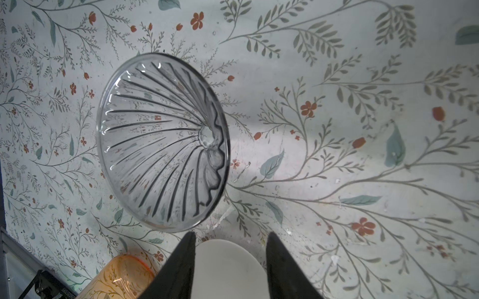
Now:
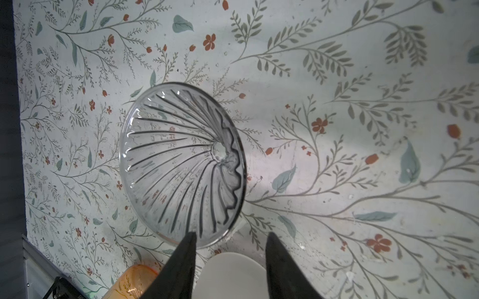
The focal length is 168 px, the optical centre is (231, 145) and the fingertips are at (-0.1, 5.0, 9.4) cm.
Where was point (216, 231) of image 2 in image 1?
[199, 213]
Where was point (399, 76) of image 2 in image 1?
[388, 58]
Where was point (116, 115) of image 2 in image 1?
[99, 99]
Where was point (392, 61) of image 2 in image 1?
[382, 42]
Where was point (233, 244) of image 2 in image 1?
[221, 231]
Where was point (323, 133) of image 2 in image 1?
[311, 116]
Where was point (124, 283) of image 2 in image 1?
[109, 274]
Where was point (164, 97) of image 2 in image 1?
[144, 72]
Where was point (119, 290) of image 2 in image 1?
[104, 281]
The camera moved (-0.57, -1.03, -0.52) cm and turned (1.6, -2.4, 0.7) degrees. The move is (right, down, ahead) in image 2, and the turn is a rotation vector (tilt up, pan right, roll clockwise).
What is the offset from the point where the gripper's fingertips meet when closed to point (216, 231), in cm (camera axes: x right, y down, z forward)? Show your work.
In image 1: (199, 213)
Lens distortion: small
Corrected for the turn = (199, 213) rotated by (-1.6, 2.4, -0.7) degrees = (207, 218)
Parallax in y = 218 - 231 = -13 px
Pixels from centre = 218 - 145 = 73 px
Depth = (focal length * move down - pixels from centre * move ahead) / parallax = (168 * (-1.03) - 73 * (-0.52)) / (-13) = (-173.04 - (-37.96)) / (-13) = -135.08 / (-13) = 10.4 cm
Right of the camera ~ -0.9 cm
Down from the camera ~ 5.0 cm
Offset = (right, down, depth) - fingertips = (-0.9, 5.0, 10.4) - (-0.1, 5.0, 9.4) = (-0.8, 0.0, 1.0) cm
If I closed now, would that point be between the fingertips? maybe
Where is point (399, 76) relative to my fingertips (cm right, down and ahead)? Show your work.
In image 1: (388, 58)
Lens distortion: small
Corrected for the turn = (388, 58) rotated by (-1.6, 2.4, -0.7) degrees = (398, 58)
Parallax in y = 58 - 76 = -18 px
Pixels from centre = 58 - 145 = -87 px
Depth = (focal length * move down - pixels from centre * move ahead) / parallax = (168 * (-1.03) - (-87) * (-0.52)) / (-18) = (-173.04 - 45.24) / (-18) = -218.28 / (-18) = 12.1 cm
Right of the camera ~ 12.2 cm
Down from the camera ~ -4.7 cm
Offset = (right, down, depth) - fingertips = (12.2, -4.7, 12.1) - (-0.1, 5.0, 9.4) = (12.3, -9.7, 2.7) cm
If I closed now, would that point be between the fingertips? no
